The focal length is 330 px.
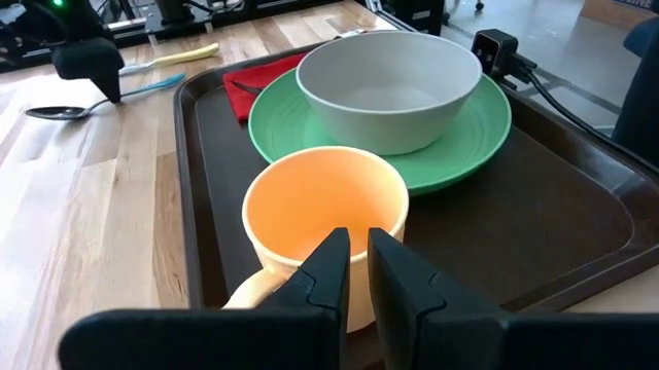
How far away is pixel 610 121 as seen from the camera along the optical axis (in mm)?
1772

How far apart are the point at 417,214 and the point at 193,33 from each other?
0.616 meters

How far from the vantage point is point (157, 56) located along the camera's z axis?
0.602m

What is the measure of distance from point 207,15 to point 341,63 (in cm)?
44.0

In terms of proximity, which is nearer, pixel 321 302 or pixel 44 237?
pixel 321 302

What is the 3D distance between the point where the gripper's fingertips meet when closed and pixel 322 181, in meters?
0.108

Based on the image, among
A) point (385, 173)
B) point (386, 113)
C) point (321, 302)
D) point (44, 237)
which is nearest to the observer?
point (321, 302)

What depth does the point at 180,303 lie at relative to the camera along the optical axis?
24.3cm

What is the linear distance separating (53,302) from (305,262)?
0.917 feet

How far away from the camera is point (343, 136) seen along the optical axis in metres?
0.307

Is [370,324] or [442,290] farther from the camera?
[370,324]

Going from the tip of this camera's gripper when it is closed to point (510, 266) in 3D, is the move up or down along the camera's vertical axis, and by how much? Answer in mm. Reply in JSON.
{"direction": "down", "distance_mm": 38}

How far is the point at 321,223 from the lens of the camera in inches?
9.25

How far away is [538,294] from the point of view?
0.716ft

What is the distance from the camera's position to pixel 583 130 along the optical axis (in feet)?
1.020

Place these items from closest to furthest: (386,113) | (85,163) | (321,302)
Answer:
(321,302) < (386,113) < (85,163)

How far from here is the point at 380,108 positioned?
0.387 metres

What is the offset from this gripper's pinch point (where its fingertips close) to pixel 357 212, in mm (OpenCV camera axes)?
(8, -2, 117)

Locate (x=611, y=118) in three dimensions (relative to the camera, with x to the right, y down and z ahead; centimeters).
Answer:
(152.0, -37.6, 179.3)

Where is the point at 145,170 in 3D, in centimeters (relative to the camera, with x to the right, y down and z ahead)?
(-20.3, -1.9, 36.1)

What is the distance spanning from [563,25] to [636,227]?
3.292 metres

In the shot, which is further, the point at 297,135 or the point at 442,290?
the point at 297,135

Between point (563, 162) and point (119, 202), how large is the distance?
1.401ft

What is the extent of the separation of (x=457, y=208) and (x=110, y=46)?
16.28 inches

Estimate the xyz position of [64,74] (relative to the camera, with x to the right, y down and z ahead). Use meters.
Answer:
(-0.290, -0.123, 0.357)

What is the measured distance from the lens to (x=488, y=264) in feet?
0.789

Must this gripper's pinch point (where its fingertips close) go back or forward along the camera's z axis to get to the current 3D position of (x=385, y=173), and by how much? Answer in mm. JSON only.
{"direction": "forward", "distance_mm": 81}
